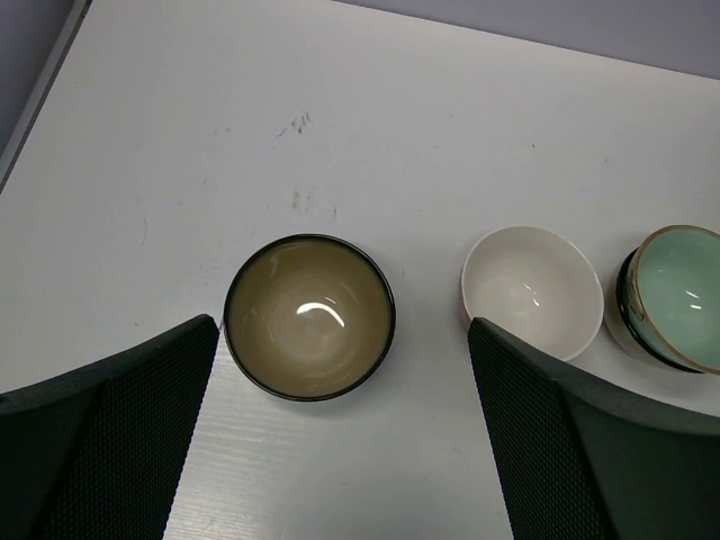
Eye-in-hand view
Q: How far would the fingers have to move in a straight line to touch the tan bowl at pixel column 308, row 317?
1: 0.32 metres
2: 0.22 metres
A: 2
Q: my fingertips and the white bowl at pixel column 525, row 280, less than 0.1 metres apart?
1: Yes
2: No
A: 2
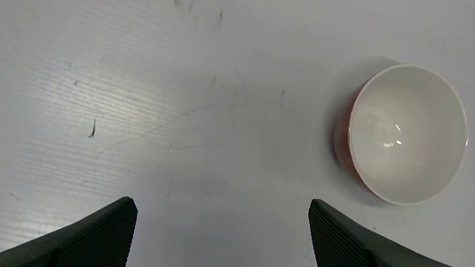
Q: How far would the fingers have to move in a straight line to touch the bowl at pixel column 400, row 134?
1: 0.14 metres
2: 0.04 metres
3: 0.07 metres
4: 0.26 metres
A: 4
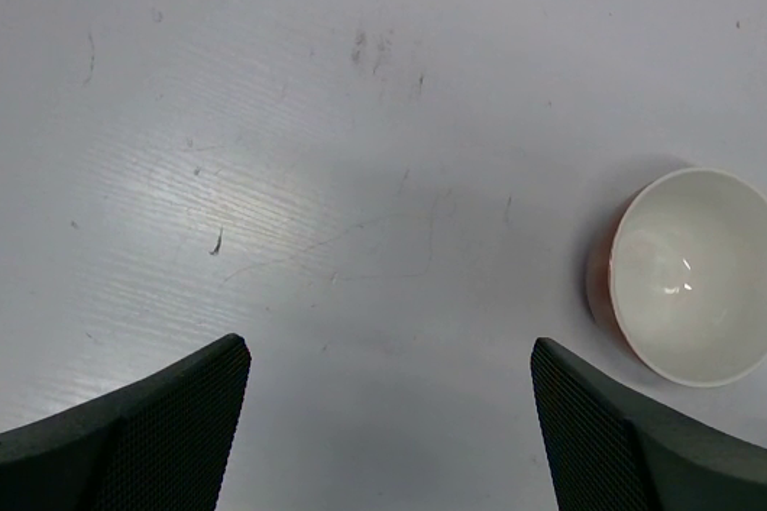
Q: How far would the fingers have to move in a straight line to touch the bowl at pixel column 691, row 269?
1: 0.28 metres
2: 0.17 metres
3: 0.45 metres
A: 1
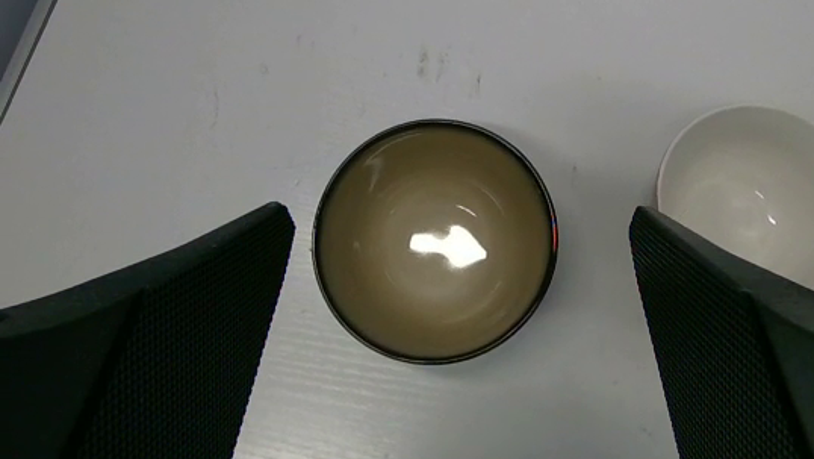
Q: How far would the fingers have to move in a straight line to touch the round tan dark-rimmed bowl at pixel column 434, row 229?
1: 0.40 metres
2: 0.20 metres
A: 2
